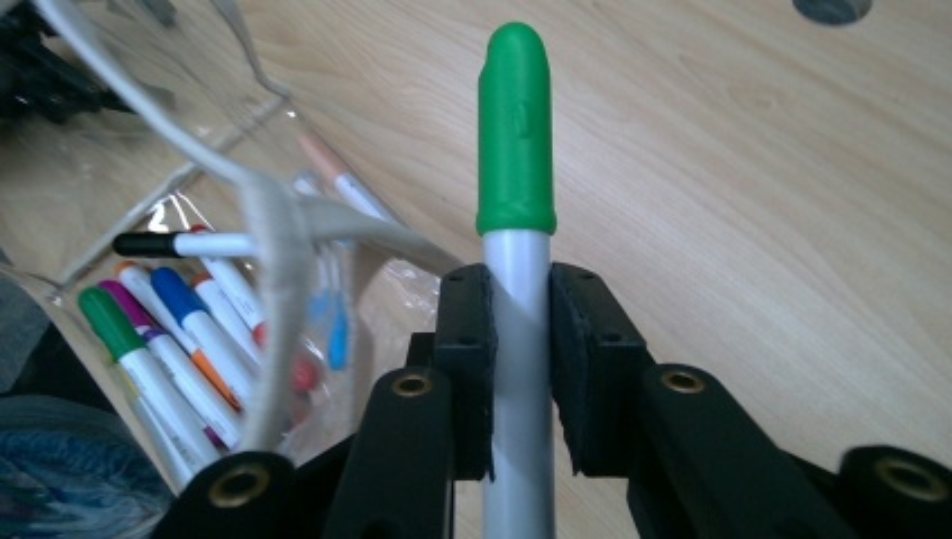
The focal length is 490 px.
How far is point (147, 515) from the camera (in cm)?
29.5
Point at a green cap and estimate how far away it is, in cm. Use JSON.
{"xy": [517, 207], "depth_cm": 10.7}
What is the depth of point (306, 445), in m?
0.28
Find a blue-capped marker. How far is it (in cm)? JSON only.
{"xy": [182, 304], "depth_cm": 29.3}
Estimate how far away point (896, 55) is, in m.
0.31
